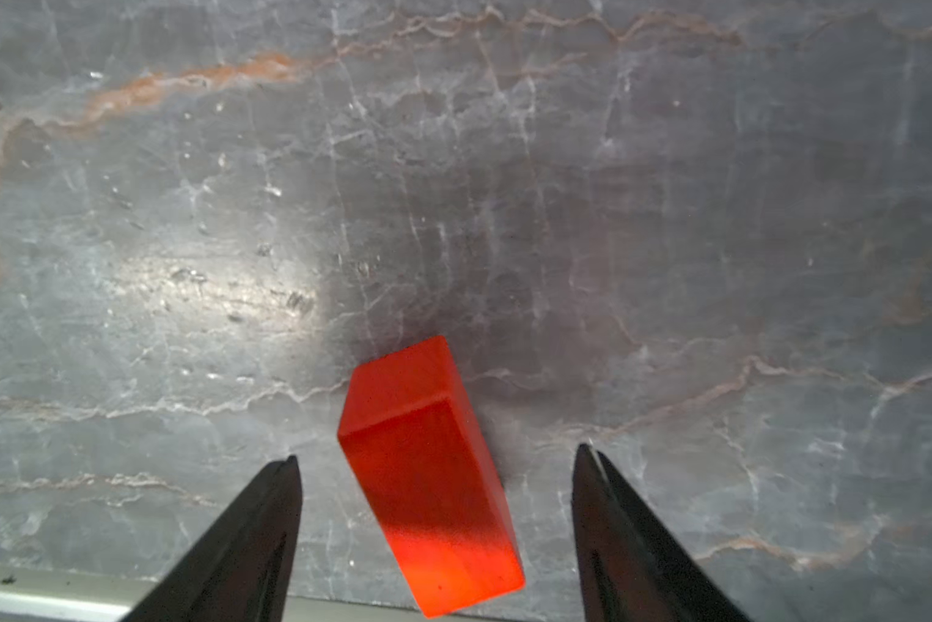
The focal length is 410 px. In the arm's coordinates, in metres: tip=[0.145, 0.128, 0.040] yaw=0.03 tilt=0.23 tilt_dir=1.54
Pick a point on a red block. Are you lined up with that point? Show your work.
Red block: at (428, 477)
Going straight down, the gripper lands at: (425, 484)
Offset right in the picture ≈ 0.001 m
Offset up in the picture ≈ 0.002 m
Picture right, in the arm's axes = (cos(yaw), sin(yaw)) = (cos(0.03), sin(0.03)) = (1.000, 0.030)
Picture up, in the arm's axes = (-sin(yaw), cos(yaw)) = (-0.030, 1.000)
Move = offset right * picture right + offset up * picture up = 0.001 * (1.000, 0.030) + 0.002 * (-0.030, 1.000) = (0.001, 0.002) m
New position = tip + move = (0.145, 0.128) + (0.001, 0.002) = (0.146, 0.130) m
Length of the move = sqrt(0.001^2 + 0.002^2) = 0.002 m
Lined up (within 0.02 m)? 0.002 < 0.02, so yes
